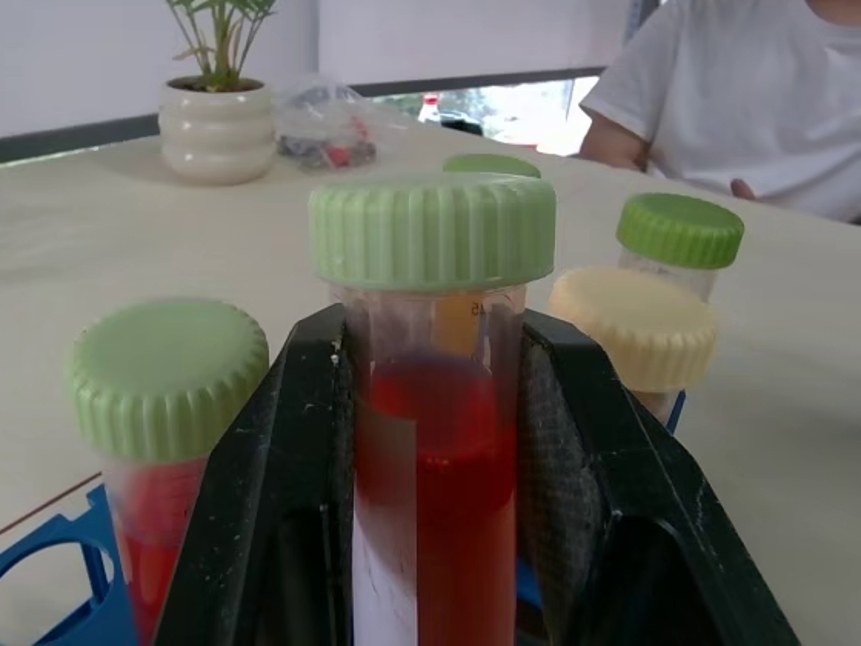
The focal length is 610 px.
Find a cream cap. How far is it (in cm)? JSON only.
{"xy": [654, 329], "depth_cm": 12.3}
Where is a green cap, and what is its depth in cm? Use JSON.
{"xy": [162, 372], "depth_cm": 9.9}
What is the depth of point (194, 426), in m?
0.094
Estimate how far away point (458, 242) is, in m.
0.072
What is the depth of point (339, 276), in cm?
7.9
